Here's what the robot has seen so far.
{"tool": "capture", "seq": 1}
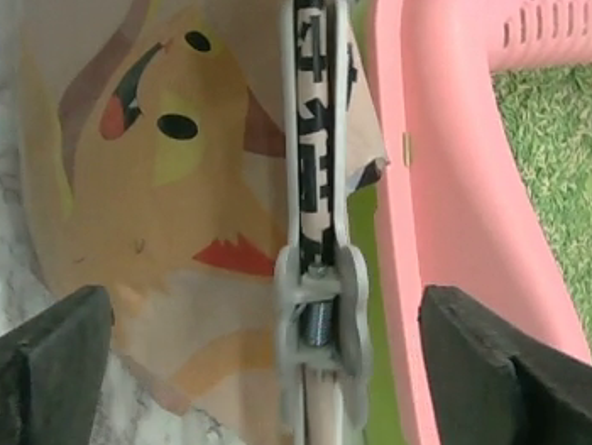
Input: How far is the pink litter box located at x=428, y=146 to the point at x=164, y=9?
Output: 12.3 cm
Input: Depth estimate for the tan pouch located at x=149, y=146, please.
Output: The tan pouch located at x=149, y=146 sits about 19.2 cm away.
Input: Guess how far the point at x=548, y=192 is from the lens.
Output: That's 42.6 cm.
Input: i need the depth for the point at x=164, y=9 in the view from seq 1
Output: Looks like 19.0 cm.
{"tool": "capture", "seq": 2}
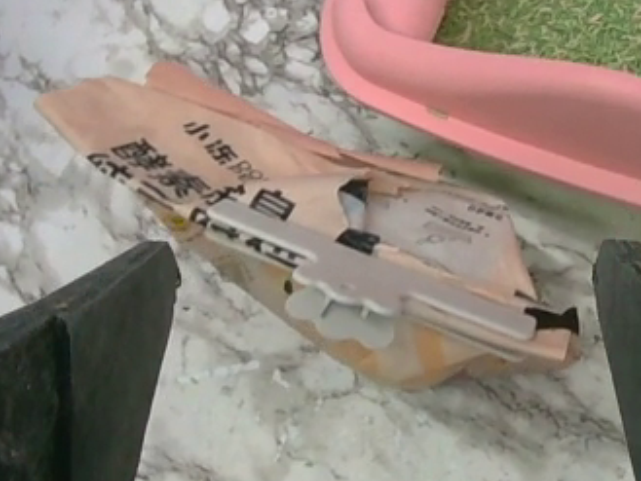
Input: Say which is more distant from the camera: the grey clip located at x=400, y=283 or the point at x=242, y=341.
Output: I think the point at x=242, y=341.
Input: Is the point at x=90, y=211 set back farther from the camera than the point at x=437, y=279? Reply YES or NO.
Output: YES.
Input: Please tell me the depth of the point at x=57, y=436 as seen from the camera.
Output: Somewhere near 10.5 cm.
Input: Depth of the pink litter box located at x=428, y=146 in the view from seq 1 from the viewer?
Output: That's 26.7 cm.
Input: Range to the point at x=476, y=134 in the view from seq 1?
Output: It's about 25.9 cm away.
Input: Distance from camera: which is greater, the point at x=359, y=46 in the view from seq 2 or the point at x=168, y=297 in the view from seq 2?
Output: The point at x=359, y=46 in the view from seq 2, by depth.
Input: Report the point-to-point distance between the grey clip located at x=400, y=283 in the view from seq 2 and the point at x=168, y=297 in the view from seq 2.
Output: Estimated: 16.0 cm.
